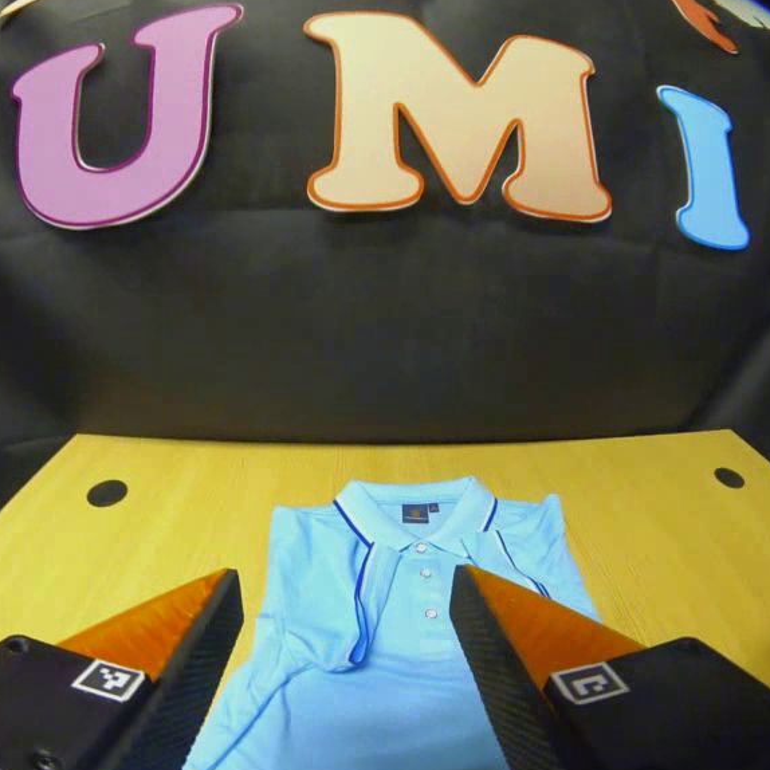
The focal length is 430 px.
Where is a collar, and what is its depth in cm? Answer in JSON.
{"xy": [364, 495], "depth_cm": 44.2}
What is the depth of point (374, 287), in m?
0.424
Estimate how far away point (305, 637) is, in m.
0.273
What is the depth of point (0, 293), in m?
0.385
